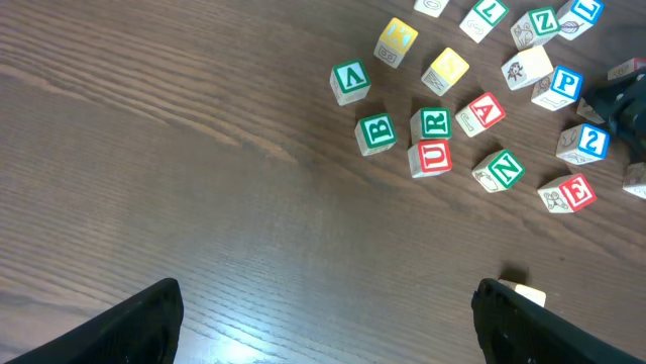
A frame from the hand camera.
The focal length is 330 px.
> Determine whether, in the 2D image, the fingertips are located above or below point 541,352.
above
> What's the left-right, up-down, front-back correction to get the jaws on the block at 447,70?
12.1 cm to the right / 2.9 cm up / 26.9 cm forward
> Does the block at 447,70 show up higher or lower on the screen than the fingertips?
higher
